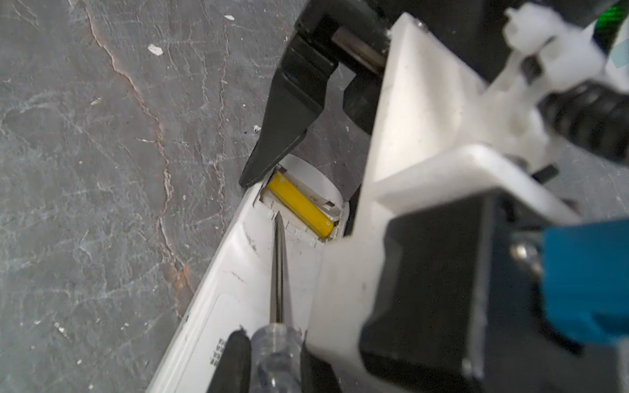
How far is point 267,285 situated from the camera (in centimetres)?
15.2

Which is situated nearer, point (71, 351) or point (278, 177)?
point (71, 351)

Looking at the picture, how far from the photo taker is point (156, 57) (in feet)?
0.58

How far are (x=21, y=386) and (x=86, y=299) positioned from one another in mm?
31

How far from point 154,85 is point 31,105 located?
5.7 centimetres

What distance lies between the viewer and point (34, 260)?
12.4 cm

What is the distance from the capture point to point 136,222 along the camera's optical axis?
0.484 feet

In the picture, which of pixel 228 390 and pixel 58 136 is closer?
pixel 228 390

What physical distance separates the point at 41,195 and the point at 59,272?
0.107 ft

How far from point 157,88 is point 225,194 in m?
0.07

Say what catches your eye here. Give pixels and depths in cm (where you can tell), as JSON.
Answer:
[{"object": "yellow battery", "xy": [300, 206], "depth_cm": 17.9}, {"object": "clear-handled screwdriver", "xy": [276, 385]}]

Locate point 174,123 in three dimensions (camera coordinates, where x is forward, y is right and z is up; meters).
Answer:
(0.170, -0.076, 0.037)

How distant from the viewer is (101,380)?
0.13 meters

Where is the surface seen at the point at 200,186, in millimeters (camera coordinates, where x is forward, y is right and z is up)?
(168, -60, 5)

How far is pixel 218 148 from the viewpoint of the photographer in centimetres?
18.0

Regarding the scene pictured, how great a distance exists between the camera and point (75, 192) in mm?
138

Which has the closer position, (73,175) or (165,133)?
(73,175)

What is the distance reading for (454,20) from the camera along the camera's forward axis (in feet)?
0.34
